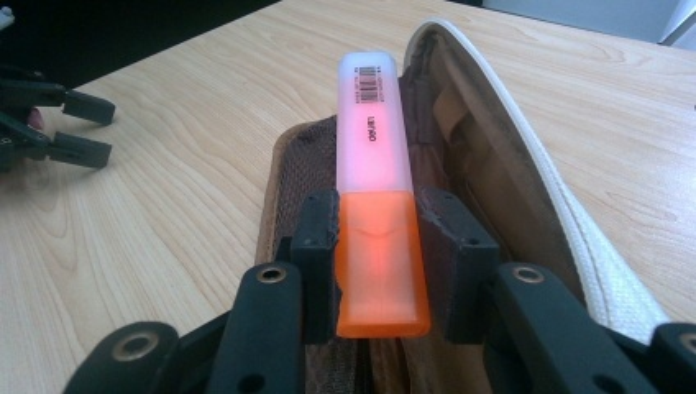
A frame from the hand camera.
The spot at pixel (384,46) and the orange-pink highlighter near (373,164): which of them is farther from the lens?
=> spot at pixel (384,46)
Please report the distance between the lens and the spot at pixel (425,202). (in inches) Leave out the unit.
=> 3.7
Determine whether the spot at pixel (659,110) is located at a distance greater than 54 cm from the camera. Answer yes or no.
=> no
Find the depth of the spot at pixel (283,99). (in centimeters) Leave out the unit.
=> 35.6
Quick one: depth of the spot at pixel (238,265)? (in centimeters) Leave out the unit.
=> 22.5
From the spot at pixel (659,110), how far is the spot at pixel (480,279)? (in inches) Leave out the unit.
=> 12.0
